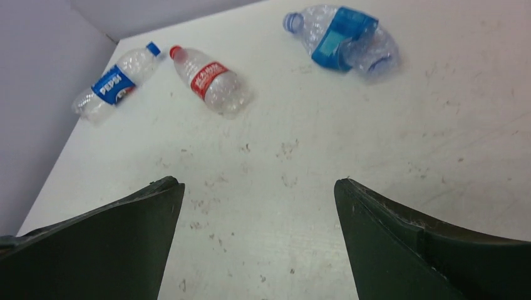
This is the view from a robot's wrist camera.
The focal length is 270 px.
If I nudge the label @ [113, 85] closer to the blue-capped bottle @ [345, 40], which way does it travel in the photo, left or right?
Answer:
right
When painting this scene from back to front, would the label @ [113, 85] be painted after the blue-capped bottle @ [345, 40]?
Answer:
no
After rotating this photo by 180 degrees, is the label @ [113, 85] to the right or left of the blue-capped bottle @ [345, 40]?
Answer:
right
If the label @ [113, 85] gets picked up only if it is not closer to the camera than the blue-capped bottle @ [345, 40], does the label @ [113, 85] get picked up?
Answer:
yes
